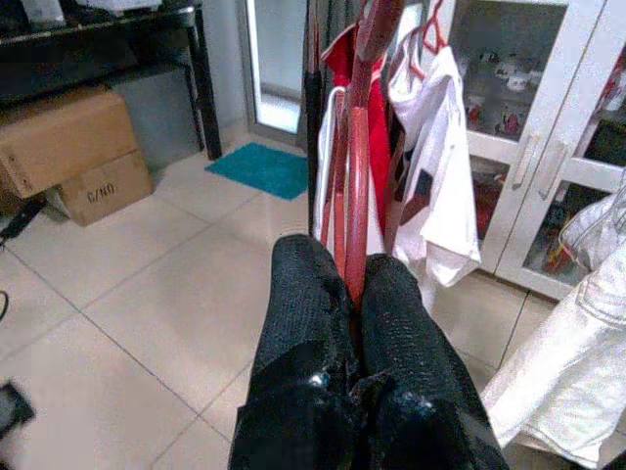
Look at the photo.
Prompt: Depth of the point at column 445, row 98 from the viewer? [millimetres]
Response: 455 millimetres

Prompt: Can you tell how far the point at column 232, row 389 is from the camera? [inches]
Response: 38.5 inches

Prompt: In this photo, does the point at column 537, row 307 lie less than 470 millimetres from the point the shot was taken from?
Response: No

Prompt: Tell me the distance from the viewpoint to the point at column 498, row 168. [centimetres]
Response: 107.8 centimetres

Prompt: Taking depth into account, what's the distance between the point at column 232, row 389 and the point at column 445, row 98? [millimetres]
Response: 837 millimetres

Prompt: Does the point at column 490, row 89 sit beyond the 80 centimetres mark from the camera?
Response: Yes

